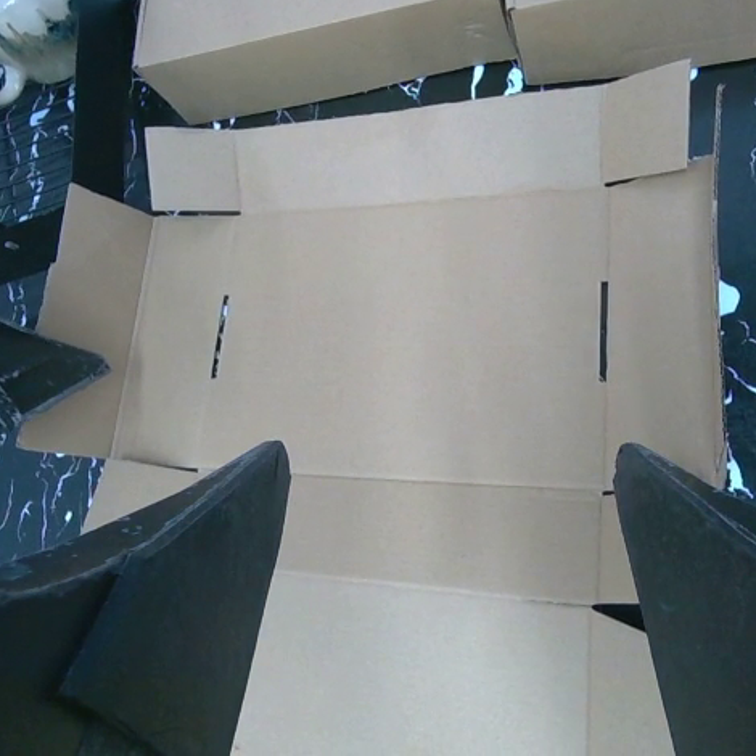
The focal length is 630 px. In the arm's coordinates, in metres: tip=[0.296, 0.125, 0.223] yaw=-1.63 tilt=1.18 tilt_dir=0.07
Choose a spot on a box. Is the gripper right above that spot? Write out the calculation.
Box: pixel (576, 31)
Going straight down, the gripper lands at: (570, 516)
Error right in the picture ≈ 0.027 m
Error up in the picture ≈ 0.273 m
Picture right, in the arm's axes = (cos(yaw), sin(yaw)) = (cos(-1.63), sin(-1.63)) = (-0.059, -0.998)
Picture up, in the arm's axes = (-sin(yaw), cos(yaw)) = (0.998, -0.059)
Move = error right × picture right + error up × picture up = 0.027 × (-0.059, -0.998) + 0.273 × (0.998, -0.059) = (0.271, -0.043) m
Goal = tip + move = (0.296, 0.125) + (0.271, -0.043) = (0.567, 0.082) m
Length of the move = √(0.271² + (-0.043)²) = 0.274 m
Lined up (within 0.02 m)? 0.274 ≥ 0.02, so no
